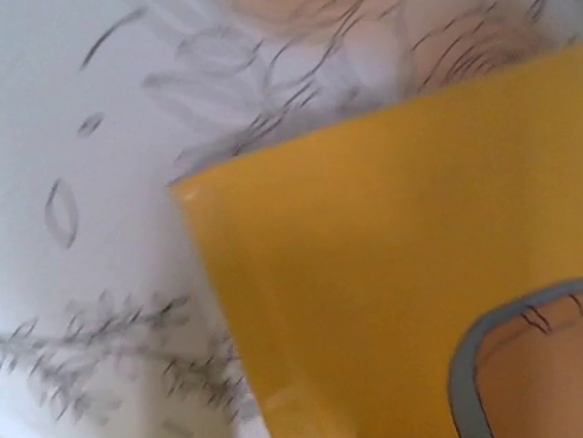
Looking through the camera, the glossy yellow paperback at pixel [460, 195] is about 9 cm away.
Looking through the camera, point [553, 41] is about 9 cm away.
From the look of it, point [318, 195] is 9 cm from the camera.
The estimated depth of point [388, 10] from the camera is 9 cm.
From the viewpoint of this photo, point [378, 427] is 9 cm away.
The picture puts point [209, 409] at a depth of 10 cm.
